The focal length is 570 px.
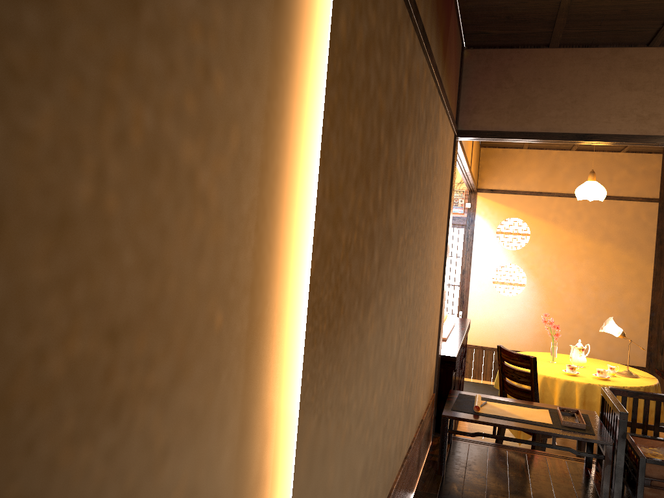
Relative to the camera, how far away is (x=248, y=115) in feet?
2.90

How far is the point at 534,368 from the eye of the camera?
13.8ft

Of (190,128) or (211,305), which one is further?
(211,305)

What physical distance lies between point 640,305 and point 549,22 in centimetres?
492

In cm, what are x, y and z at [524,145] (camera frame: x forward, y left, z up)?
(715, -240, 108)

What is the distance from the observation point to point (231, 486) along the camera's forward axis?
936 millimetres

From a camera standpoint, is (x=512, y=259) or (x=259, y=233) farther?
(x=512, y=259)

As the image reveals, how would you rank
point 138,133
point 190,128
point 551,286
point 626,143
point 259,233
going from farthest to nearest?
1. point 551,286
2. point 626,143
3. point 259,233
4. point 190,128
5. point 138,133

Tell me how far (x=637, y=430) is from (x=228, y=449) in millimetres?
4783

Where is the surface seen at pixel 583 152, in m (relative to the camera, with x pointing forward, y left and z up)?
(7.22, -3.15, 1.01)

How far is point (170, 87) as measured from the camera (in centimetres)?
66

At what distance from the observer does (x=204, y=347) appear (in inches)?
31.6

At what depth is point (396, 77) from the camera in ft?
5.58

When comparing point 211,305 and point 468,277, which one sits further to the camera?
point 468,277

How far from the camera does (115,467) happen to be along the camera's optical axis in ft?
2.03

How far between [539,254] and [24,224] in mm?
7452

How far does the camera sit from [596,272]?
7.14 metres

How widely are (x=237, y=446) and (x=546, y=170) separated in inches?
280

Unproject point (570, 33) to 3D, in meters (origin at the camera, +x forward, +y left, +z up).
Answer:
(3.44, -1.43, 1.19)

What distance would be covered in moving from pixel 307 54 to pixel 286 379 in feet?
2.14

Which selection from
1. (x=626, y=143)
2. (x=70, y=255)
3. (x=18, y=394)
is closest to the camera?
(x=18, y=394)

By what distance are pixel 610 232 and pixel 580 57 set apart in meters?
4.10

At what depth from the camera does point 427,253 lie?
2822 mm
